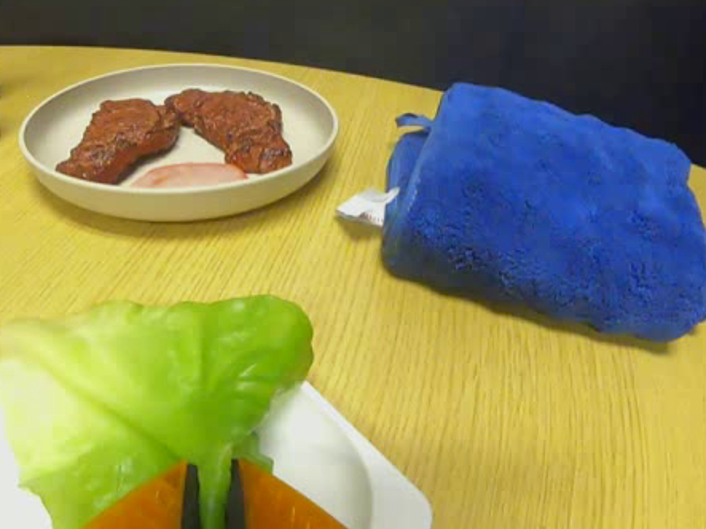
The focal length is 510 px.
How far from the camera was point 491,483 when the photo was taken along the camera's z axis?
0.547 ft

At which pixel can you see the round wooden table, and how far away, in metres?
(576, 472), 0.176 metres

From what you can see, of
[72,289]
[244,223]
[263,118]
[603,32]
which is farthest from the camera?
[603,32]

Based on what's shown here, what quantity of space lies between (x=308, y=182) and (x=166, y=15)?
401 mm

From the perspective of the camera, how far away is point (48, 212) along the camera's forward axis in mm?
250

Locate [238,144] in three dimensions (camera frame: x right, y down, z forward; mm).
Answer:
(-68, -85, 302)

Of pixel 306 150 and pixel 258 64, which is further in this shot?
pixel 258 64

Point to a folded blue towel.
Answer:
[547, 209]

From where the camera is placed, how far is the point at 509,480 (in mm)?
169

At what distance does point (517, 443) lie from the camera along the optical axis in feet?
0.60

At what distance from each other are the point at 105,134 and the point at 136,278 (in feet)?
0.44

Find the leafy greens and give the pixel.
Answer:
(129, 392)

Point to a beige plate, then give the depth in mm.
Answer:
(180, 141), 317 mm

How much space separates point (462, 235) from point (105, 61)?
0.47 m

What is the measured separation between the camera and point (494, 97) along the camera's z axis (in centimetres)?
26.7

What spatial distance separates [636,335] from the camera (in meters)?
0.24

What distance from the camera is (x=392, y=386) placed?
0.643 feet

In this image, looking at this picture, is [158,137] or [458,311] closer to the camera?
[458,311]

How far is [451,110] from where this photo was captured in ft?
0.82

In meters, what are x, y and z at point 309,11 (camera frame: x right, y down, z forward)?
(-0.030, -0.323, 0.512)

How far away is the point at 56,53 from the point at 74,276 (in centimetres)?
44.9
